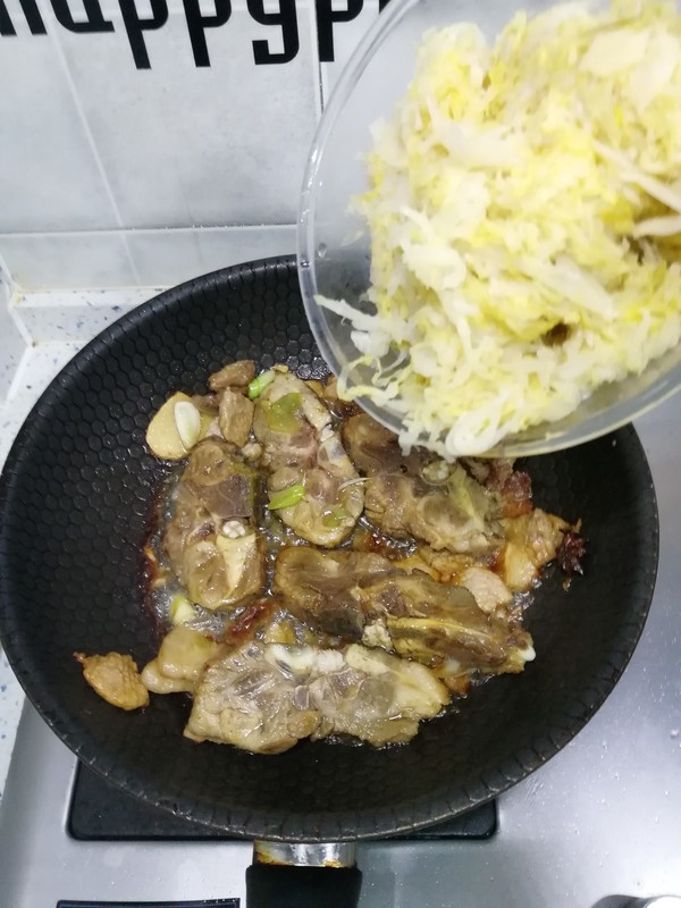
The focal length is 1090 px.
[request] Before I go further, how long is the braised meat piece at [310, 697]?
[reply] 115 millimeters
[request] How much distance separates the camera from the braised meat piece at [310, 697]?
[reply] 501 millimeters
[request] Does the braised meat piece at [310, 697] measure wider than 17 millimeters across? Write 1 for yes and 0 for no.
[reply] 1
